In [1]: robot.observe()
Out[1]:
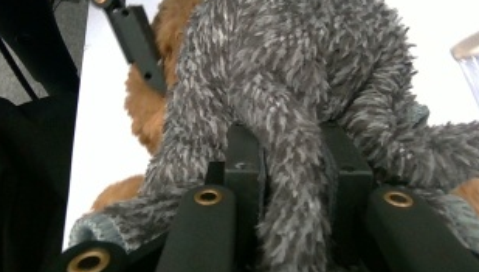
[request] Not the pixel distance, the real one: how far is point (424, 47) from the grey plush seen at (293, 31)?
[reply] 21.7 centimeters.
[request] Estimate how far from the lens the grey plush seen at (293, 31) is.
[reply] 9.2 centimeters.
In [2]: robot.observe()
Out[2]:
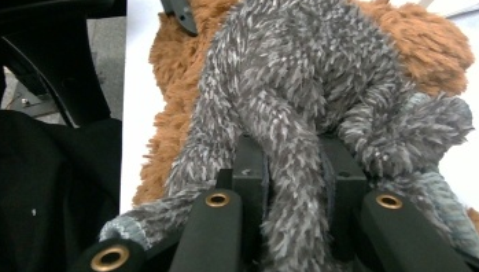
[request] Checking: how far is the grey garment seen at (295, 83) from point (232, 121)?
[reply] 2.6 centimeters.
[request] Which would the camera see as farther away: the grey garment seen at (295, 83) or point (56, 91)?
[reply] Point (56, 91).
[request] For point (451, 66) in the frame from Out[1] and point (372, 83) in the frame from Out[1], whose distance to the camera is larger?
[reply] Point (451, 66) in the frame from Out[1].
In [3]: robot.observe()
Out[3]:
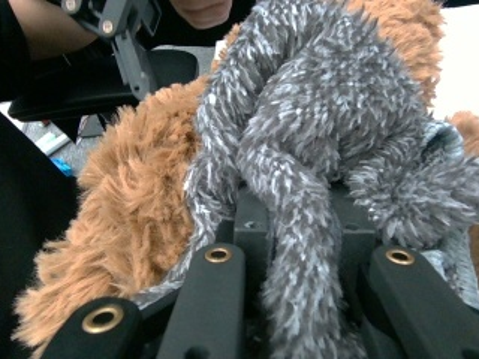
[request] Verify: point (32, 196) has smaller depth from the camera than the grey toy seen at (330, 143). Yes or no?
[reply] No.
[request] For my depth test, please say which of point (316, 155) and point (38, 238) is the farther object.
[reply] Point (38, 238).
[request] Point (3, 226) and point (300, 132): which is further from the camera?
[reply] Point (3, 226).
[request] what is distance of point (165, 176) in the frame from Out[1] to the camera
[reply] 9.8 centimeters.
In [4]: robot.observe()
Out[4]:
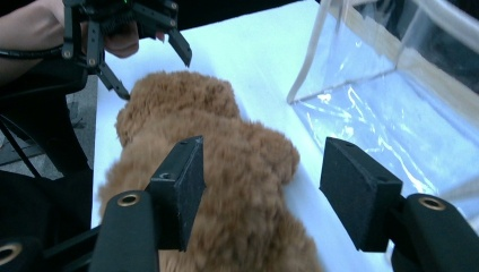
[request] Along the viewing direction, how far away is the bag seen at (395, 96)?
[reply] 37.6 centimeters.
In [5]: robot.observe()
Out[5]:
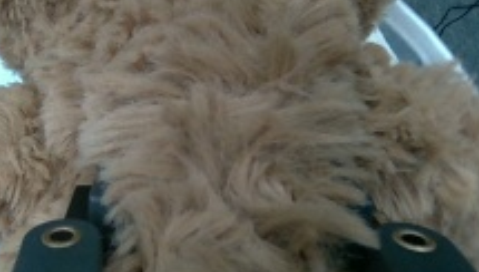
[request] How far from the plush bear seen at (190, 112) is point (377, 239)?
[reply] 3.5 centimeters.
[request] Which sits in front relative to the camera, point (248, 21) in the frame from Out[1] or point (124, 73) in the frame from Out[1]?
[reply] Point (248, 21) in the frame from Out[1].
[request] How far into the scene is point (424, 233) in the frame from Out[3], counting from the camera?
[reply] 8.5 centimeters.
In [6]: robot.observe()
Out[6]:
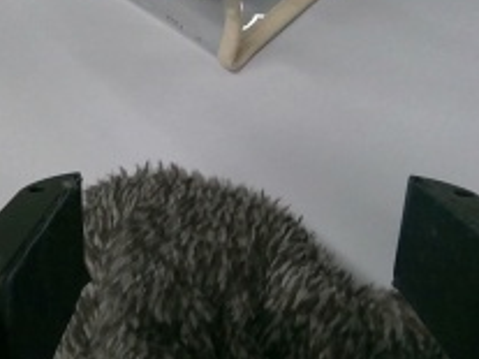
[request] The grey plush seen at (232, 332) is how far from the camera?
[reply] 12.2 centimeters.
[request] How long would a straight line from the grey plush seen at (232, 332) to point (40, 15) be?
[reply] 22.9 centimeters.
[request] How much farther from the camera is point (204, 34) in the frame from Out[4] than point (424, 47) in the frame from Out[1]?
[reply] 26.8 centimeters.
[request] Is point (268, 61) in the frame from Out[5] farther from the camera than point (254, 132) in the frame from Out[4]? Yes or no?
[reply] No.
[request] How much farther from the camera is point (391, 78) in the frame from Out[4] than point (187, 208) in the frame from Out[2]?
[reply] 31.2 centimeters.
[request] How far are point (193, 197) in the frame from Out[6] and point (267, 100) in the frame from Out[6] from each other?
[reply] 8.7 centimeters.
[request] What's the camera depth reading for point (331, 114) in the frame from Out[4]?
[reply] 36.3 centimeters.
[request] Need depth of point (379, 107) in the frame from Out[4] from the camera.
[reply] 36.5 centimeters.
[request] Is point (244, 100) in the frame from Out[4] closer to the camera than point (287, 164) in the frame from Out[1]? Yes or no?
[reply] No.
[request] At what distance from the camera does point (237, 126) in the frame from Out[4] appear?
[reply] 23.0 centimeters.
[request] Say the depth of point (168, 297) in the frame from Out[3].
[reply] 7.3 centimeters.
